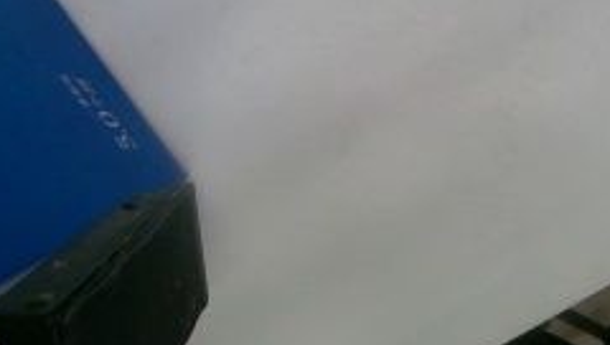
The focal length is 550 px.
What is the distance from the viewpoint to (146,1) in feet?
0.755

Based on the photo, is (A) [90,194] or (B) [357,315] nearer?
(A) [90,194]

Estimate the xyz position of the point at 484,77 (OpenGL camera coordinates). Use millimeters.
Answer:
(76, 41, -226)

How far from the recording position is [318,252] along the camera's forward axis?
0.250m

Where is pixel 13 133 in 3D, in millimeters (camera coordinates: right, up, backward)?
(-79, 11, -164)

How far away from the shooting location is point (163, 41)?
23.3 cm

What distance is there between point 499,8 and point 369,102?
67mm

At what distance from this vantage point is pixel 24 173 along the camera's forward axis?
158mm

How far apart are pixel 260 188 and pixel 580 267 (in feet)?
0.496

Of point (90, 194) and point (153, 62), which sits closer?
point (90, 194)

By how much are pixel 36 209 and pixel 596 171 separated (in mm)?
214

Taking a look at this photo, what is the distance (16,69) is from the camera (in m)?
0.181

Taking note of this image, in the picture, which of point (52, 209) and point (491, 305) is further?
point (491, 305)

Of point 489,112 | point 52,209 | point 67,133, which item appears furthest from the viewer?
point 489,112

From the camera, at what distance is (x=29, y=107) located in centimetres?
17.6

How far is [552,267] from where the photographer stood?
0.242 m

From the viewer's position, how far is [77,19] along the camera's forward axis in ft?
0.765

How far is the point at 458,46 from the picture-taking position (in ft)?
0.736

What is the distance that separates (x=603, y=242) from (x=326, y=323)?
0.134 metres

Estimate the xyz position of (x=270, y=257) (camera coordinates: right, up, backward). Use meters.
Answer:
(-0.014, -0.038, -0.253)

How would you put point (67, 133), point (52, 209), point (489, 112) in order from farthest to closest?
point (489, 112) > point (67, 133) > point (52, 209)

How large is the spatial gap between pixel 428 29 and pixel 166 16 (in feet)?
0.348

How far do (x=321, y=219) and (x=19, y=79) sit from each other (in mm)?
125
